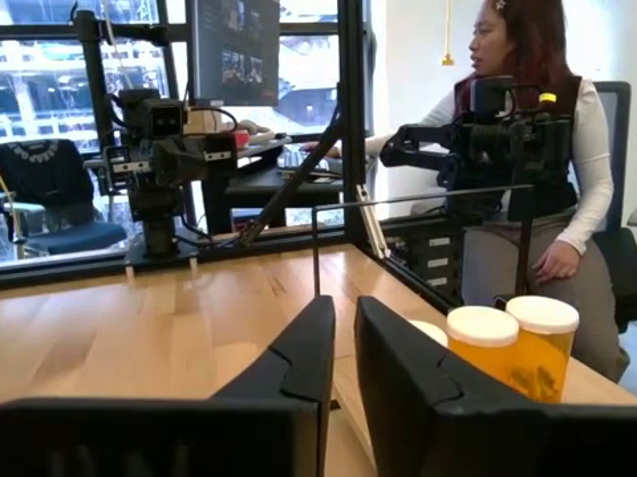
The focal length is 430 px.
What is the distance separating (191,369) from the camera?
450mm

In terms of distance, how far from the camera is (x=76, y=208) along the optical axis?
9.404ft

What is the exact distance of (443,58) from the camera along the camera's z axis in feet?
9.986

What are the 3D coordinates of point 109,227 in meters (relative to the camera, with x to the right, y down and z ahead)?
(-1.430, -0.077, 2.885)

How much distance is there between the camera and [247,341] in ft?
1.639

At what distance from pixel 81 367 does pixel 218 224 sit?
0.756 m

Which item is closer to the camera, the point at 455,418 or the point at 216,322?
the point at 455,418

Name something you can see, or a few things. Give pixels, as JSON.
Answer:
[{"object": "person", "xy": [595, 159]}]

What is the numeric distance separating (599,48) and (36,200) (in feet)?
13.066

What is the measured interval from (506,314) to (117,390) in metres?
0.366

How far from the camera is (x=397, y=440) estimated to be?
2.79 inches

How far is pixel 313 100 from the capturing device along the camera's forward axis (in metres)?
3.694

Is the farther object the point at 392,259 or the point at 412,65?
the point at 412,65

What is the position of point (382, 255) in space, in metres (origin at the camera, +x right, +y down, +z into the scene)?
(0.112, 0.029, 0.757)

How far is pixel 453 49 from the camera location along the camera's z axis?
302.3cm

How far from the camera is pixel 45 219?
2710mm

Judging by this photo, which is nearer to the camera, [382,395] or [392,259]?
[382,395]

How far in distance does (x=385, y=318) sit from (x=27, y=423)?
0.066 metres
